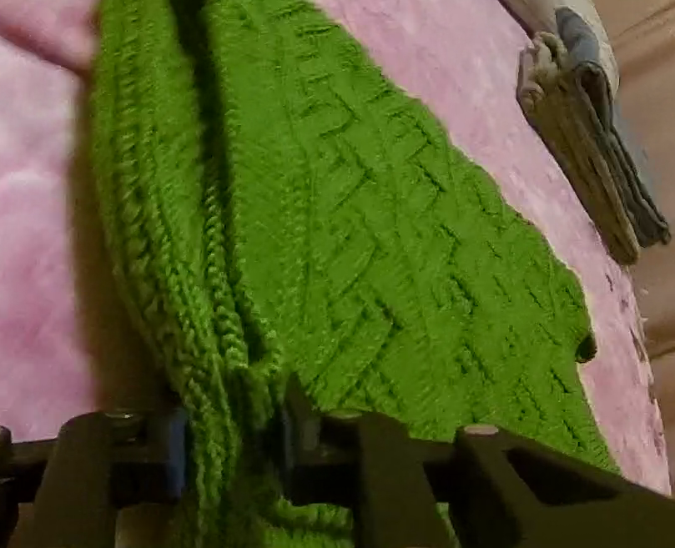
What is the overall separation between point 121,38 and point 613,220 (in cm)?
74.5

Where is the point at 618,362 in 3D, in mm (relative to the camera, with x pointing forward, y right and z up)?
(633, 309, -97)

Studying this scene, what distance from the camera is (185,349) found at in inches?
5.37

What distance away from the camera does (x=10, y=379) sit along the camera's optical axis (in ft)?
0.413

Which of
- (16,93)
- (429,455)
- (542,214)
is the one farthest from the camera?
(542,214)

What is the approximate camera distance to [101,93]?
17.4cm

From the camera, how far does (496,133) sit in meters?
0.602

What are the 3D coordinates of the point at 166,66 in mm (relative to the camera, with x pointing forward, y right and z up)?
(185, -53, 65)

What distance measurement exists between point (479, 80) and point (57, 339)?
58.5cm

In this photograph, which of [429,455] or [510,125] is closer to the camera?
[429,455]

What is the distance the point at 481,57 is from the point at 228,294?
2.050 feet

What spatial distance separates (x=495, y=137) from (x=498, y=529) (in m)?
0.561

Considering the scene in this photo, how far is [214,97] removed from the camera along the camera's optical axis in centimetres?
18.7

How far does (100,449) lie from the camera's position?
3.42 inches

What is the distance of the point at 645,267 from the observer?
145.7cm

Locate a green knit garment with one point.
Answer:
[290, 204]

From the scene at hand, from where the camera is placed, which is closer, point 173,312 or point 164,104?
point 173,312

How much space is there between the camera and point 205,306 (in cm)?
14.5
